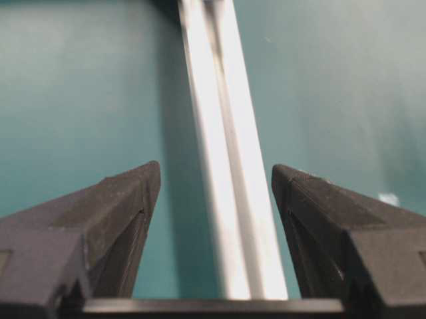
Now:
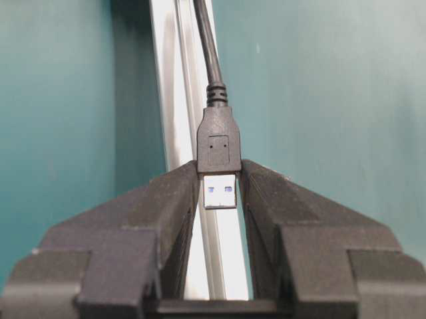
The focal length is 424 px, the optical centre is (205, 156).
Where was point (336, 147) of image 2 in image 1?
[335, 106]
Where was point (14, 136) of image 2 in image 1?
[70, 103]
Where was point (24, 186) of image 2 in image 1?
[78, 140]
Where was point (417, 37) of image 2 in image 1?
[394, 22]
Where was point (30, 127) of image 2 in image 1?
[83, 96]
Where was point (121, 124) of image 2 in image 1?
[156, 92]
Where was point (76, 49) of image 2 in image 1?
[118, 38]
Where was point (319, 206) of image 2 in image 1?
on the gripper
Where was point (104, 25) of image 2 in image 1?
[140, 21]
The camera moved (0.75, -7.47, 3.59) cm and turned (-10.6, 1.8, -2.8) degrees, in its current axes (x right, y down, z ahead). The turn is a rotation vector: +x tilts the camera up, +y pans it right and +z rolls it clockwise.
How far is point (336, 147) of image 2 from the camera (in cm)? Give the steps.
Same point in image 1: (335, 106)
Lens distortion: small
With the camera's turn undone = (335, 106) rotated by (10.6, -1.8, 2.8) degrees = (330, 31)
Disparity in y = 31 - 147 = -116 px
Pixels from centre = 31 - 156 = -125 px
Depth = (focal length · move down - pixels from centre · move ahead) / disparity = (424 · (-7.47) - (-125) · 3.59) / (-116) = (-3167.28 - (-448.75)) / (-116) = -2718.53 / (-116) = 23.4 cm
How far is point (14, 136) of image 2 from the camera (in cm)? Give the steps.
Same point in image 1: (70, 103)
Lens distortion: small
With the camera's turn undone = (70, 103) rotated by (10.6, -1.8, 2.8) degrees = (54, 12)
Disparity in y = 12 - 136 = -124 px
Pixels from centre = 12 - 156 = -144 px
Depth = (focal length · move down - pixels from centre · move ahead) / disparity = (424 · (-7.47) - (-144) · 3.59) / (-124) = (-3167.28 - (-516.96)) / (-124) = -2650.32 / (-124) = 21.4 cm
